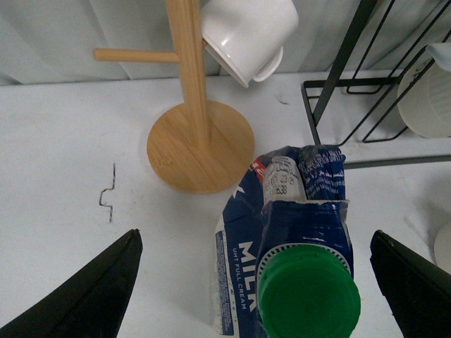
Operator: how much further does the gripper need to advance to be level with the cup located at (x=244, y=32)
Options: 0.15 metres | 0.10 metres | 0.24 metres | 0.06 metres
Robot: 0.15 metres
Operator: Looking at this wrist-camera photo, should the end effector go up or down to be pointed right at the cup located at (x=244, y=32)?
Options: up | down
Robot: up
